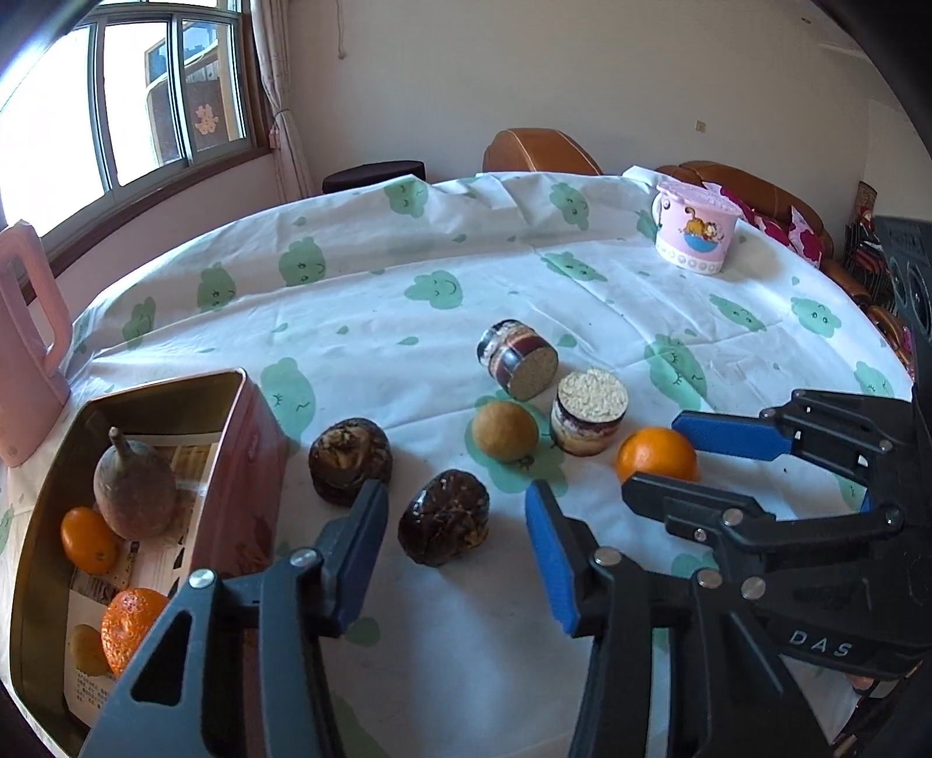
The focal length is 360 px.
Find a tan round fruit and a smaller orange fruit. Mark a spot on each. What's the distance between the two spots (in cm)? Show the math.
Tan round fruit: at (506, 432), depth ≈ 14.6 cm
Smaller orange fruit: at (658, 451), depth ≈ 12.4 cm
Gap in the image plane ≈ 6.0 cm
Depth gap = 14.6 - 12.4 = 2.2 cm
Straight-line distance = √(gap in the image plane² + depth gap²) = √(6.0² + 2.2²) = 6.4 cm
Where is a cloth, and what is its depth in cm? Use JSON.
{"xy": [350, 304], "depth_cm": 26.0}
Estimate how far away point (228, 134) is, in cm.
127.6
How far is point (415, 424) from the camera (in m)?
0.17
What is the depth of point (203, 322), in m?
0.25
